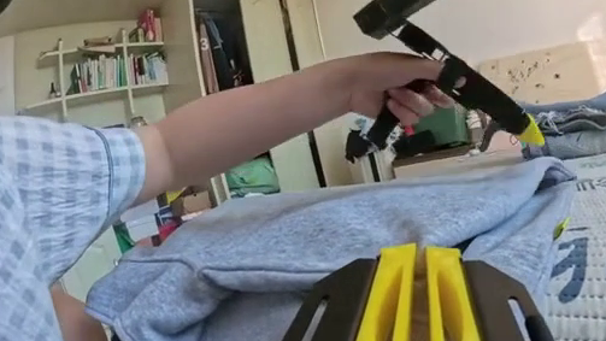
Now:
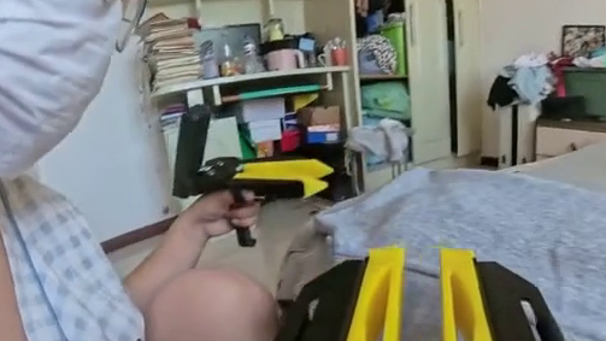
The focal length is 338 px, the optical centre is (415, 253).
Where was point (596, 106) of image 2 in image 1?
[444, 136]
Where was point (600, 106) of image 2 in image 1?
[448, 135]
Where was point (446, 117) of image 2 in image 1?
[313, 179]
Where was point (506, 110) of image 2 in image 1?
[364, 160]
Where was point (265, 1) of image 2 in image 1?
[126, 101]
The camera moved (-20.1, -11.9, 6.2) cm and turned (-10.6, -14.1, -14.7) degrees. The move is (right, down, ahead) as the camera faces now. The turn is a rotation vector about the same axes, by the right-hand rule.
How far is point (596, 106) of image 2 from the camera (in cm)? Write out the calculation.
Same point in image 1: (444, 136)
Lens distortion: too large to triangulate
Depth ≈ 191.5 cm
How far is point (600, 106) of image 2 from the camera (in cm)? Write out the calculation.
Same point in image 1: (448, 135)
Lens distortion: too large to triangulate
Depth ≈ 189.6 cm
